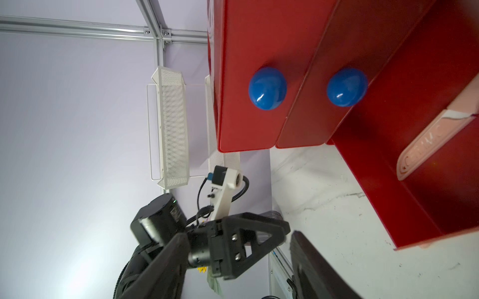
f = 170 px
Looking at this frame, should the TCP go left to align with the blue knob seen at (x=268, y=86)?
No
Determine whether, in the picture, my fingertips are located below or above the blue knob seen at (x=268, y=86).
Below
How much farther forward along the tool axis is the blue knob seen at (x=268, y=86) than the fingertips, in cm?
7
